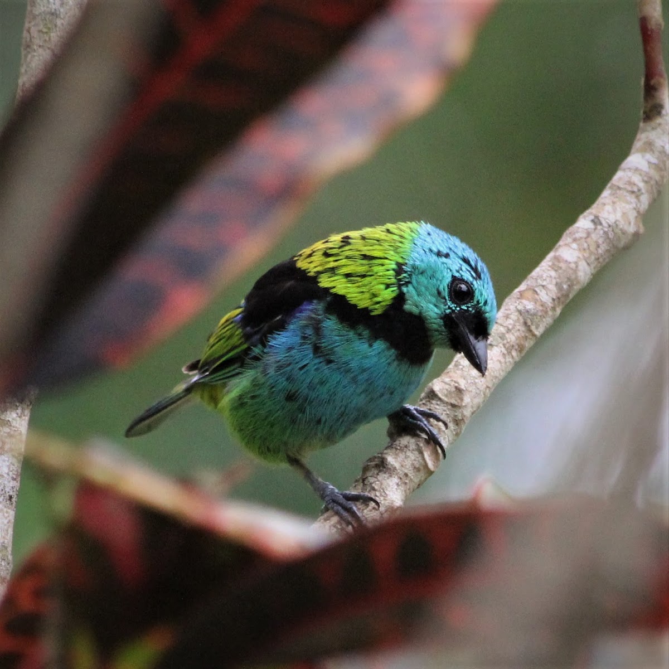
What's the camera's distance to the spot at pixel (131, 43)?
approx. 16.3cm

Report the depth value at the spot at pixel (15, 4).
approx. 26.2cm

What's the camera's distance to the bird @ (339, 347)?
approx. 34.6cm

